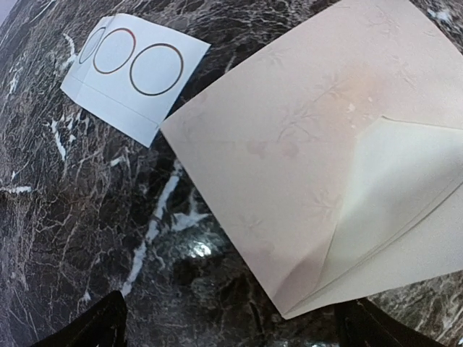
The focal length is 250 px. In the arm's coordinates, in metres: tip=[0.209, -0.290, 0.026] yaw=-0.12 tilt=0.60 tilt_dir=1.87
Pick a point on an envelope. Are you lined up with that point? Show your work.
Envelope: pixel (320, 151)
Going straight down, the gripper lands at: (239, 293)
Error right in the picture ~ 0.038 m
Error up in the picture ~ 0.064 m
Picture right, in the arm's axes = (cos(yaw), sin(yaw)) = (cos(-0.12), sin(-0.12)) = (0.993, -0.120)
Picture up, in the arm's axes = (-sin(yaw), cos(yaw)) = (0.120, 0.993)
Move = error right * picture right + error up * picture up = 0.038 * (0.993, -0.120) + 0.064 * (0.120, 0.993) = (0.045, 0.059) m
New position = tip + move = (0.209, -0.290) + (0.045, 0.059) = (0.254, -0.231) m
Length of the move = sqrt(0.045**2 + 0.059**2) = 0.074 m
Lined up (within 0.02 m)? 0.074 >= 0.02, so no
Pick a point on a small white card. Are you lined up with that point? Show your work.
Small white card: pixel (134, 65)
Going straight down, the gripper lands at: (239, 293)
Error right in the picture ~ -0.059 m
Error up in the picture ~ 0.123 m
Picture right, in the arm's axes = (cos(yaw), sin(yaw)) = (cos(-0.12), sin(-0.12)) = (0.993, -0.120)
Picture up, in the arm's axes = (-sin(yaw), cos(yaw)) = (0.120, 0.993)
Move = error right * picture right + error up * picture up = -0.059 * (0.993, -0.120) + 0.123 * (0.120, 0.993) = (-0.044, 0.129) m
New position = tip + move = (0.209, -0.290) + (-0.044, 0.129) = (0.165, -0.161) m
Length of the move = sqrt((-0.044)**2 + 0.129**2) = 0.136 m
Lined up (within 0.02 m)? 0.136 >= 0.02, so no
